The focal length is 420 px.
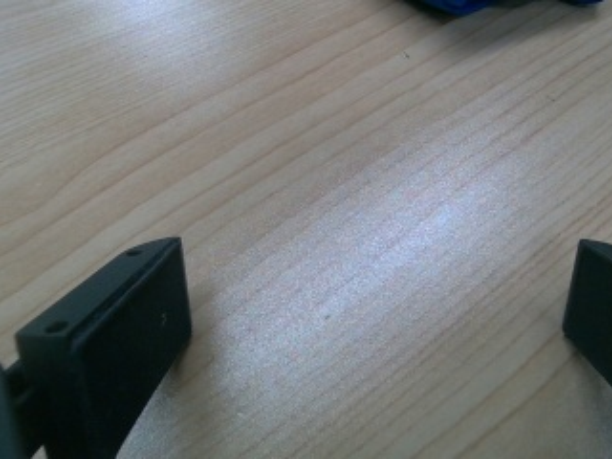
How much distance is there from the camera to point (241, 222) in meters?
0.114

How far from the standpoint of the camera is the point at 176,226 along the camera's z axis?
0.115 m

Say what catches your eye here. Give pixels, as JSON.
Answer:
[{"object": "blue cloth", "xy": [469, 4]}]

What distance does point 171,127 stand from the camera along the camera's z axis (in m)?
0.131

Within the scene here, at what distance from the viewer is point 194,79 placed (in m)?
0.141

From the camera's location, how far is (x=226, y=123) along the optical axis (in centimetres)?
13.1

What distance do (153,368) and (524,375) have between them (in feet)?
0.256

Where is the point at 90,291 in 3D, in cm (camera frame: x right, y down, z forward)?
(-3.4, 1.0, 7.0)

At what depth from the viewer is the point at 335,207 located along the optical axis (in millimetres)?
114

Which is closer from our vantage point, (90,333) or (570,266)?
(90,333)

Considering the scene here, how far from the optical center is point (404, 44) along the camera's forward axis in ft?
0.466

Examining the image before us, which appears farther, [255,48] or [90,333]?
[255,48]

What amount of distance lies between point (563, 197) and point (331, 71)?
0.082 meters

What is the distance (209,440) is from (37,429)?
38 mm

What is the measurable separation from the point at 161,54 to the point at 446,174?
0.346ft

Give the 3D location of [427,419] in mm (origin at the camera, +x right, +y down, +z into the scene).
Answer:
(26, 41, 87)

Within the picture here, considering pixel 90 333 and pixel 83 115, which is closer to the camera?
pixel 90 333

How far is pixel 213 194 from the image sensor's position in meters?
0.119
